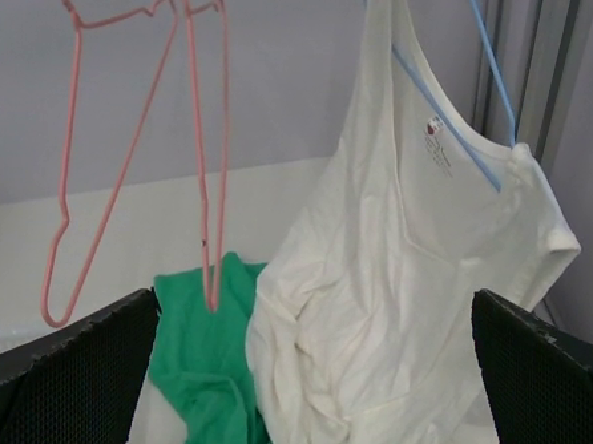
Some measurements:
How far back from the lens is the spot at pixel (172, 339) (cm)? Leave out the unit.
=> 67.4
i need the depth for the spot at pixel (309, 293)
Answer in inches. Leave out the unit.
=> 26.1
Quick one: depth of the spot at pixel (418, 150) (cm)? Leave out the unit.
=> 49.3
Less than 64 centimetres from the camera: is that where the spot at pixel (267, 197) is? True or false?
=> False.
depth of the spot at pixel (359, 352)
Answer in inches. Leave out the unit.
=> 22.2
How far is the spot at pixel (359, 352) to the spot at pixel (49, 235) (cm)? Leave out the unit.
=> 57.4
